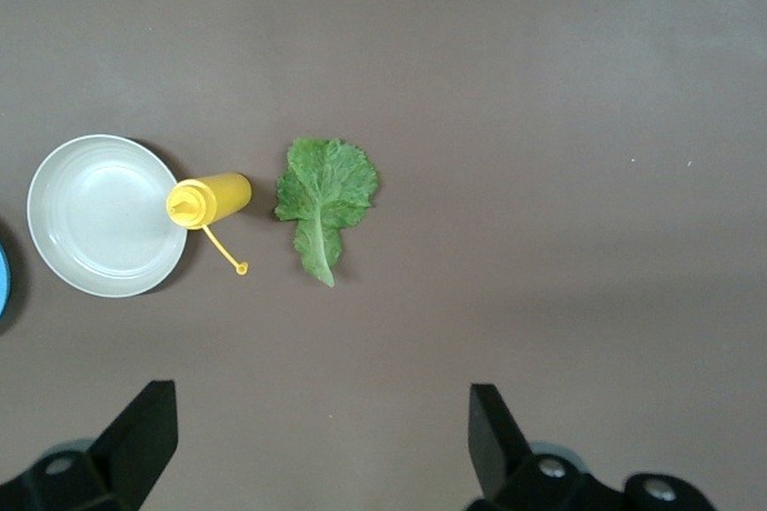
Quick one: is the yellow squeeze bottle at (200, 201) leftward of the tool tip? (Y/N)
Y

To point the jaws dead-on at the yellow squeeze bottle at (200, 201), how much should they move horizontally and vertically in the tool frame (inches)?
It's 5.2 inches left and 1.4 inches up.

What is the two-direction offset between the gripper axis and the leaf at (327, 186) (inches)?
Move the gripper 1.0 inches left and 1.7 inches up.

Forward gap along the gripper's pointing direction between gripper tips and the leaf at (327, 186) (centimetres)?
Around 42.5 centimetres to go.

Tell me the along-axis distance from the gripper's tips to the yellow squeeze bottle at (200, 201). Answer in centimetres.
Something like 30.1 centimetres.

